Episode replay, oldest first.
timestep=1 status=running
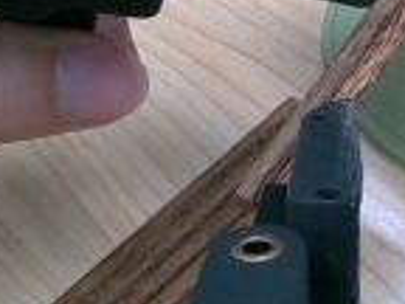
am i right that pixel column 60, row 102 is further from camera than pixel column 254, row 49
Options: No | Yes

No

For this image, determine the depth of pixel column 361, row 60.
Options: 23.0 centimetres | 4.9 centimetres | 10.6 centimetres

10.6 centimetres

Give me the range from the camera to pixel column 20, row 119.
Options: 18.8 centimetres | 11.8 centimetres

11.8 centimetres

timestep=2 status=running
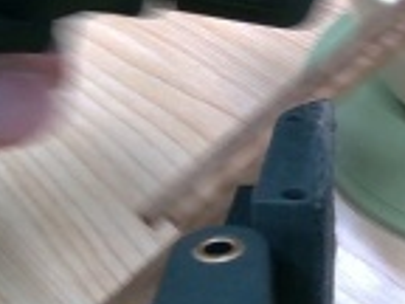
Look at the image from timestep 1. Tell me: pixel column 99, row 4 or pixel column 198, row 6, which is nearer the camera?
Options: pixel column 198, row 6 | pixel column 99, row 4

pixel column 99, row 4

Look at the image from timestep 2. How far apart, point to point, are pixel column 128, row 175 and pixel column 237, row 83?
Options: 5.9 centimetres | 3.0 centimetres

5.9 centimetres

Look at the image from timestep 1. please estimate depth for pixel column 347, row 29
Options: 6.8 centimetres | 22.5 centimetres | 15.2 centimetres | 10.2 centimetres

22.5 centimetres

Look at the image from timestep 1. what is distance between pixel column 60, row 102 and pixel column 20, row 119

0.7 centimetres

